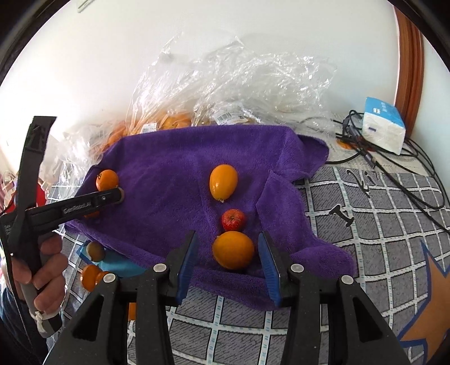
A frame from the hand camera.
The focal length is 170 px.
Does the oval orange fruit at (224, 176) have a width larger than 0.6 in? Reply YES or NO.

YES

The red fruit at (233, 219) or the oval orange fruit at (224, 176): which one is farther away from the camera?

The oval orange fruit

Between the brown fruit at (96, 251) and the large orange at (233, 250), what's the distance?

Approx. 6.7 in

